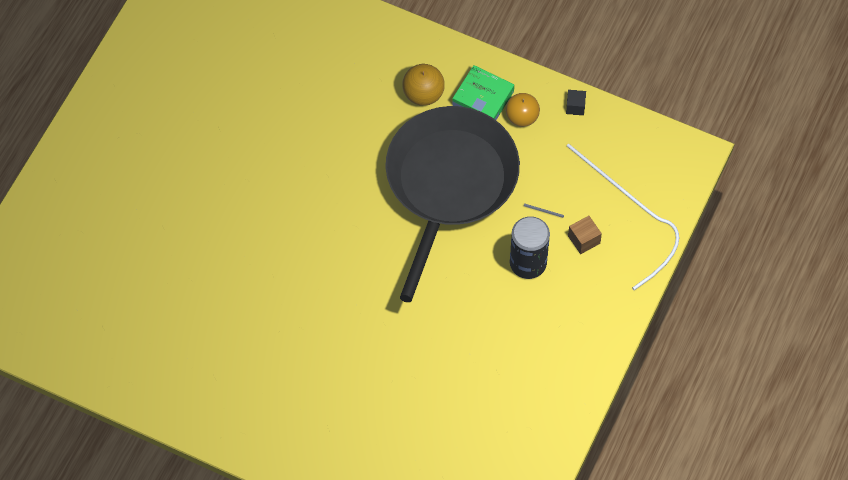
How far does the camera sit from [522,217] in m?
4.328

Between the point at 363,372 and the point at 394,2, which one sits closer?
the point at 363,372

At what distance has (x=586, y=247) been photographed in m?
4.283

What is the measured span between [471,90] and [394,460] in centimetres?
72.1

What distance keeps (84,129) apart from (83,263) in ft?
0.888

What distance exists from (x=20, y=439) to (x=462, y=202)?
1098 millimetres

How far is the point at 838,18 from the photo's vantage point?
5249 mm

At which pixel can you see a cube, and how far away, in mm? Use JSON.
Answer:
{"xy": [576, 102], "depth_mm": 4394}

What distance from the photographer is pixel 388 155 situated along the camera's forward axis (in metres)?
4.334

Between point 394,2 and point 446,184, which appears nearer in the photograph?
point 446,184

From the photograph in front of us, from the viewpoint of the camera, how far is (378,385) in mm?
4185

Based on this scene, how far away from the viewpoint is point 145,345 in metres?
4.219

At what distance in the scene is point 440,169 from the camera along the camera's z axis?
4.367 meters

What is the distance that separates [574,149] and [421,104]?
0.289 meters

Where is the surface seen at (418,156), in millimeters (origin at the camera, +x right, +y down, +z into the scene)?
(-10, -151, 4379)

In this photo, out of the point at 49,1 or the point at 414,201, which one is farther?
the point at 49,1

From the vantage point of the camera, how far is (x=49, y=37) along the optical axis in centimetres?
522.9

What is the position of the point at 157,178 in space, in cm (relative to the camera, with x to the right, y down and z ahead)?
(-48.0, -11.1, 436.4)
